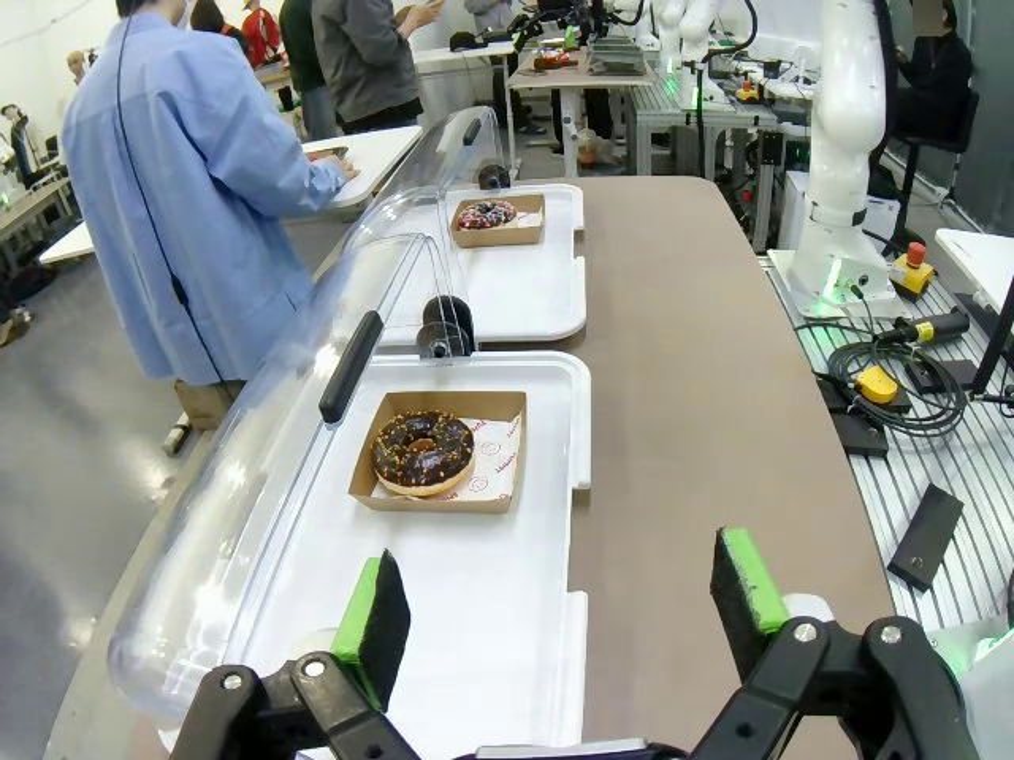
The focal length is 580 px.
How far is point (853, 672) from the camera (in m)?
0.082
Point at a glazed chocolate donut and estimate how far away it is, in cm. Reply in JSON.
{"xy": [423, 450], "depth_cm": 50.5}
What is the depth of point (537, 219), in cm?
88.3
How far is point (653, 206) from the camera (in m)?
0.925
